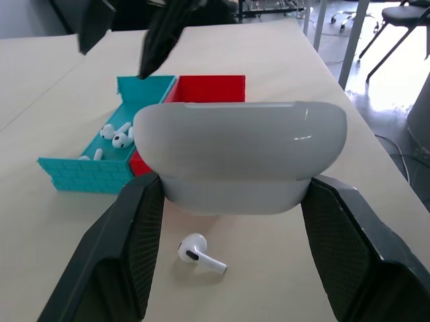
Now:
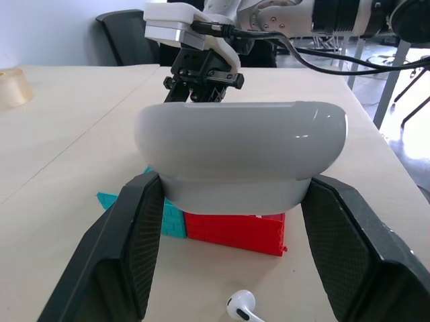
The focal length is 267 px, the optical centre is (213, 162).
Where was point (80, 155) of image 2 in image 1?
[26, 127]
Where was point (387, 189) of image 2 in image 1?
hidden
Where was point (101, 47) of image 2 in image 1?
[45, 16]
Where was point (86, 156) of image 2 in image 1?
[32, 128]
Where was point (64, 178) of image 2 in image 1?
[8, 152]
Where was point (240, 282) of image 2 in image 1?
[194, 229]
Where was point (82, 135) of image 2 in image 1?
[28, 107]
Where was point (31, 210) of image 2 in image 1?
out of view
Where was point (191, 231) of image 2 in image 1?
hidden
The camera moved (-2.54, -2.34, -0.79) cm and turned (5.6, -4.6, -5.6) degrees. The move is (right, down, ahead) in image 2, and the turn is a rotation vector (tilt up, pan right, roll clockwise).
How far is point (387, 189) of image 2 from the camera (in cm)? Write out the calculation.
Same point in image 1: hidden, so can't triangulate
Estimated depth ≈ 29.6 cm
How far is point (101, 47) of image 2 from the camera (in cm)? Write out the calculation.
Same point in image 1: (45, 16)
Lens distortion: small
Corrected for the turn = (45, 16) rotated by (-5.6, 4.6, 5.6) degrees = (93, 40)
Disparity in x = 93 - 101 = -8 px, too small to triangulate
Estimated depth ≈ 98.7 cm
